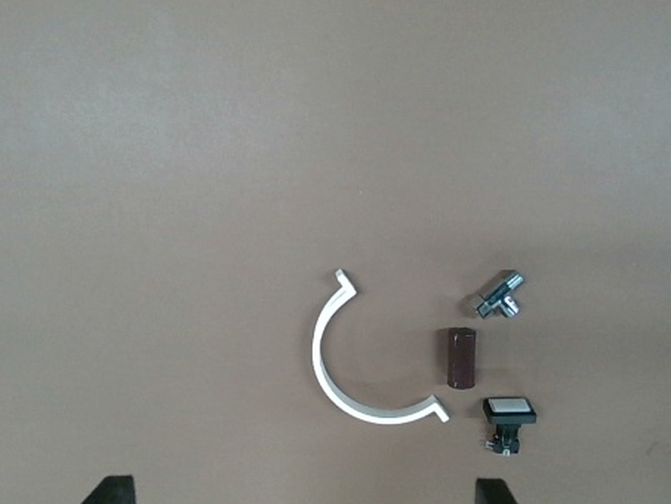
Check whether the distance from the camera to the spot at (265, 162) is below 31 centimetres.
no

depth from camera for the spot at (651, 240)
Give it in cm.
60.2 centimetres

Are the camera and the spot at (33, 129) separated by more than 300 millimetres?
yes

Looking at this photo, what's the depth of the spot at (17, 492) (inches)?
25.4 inches

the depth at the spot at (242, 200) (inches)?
23.6 inches

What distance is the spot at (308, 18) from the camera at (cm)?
57.5 centimetres

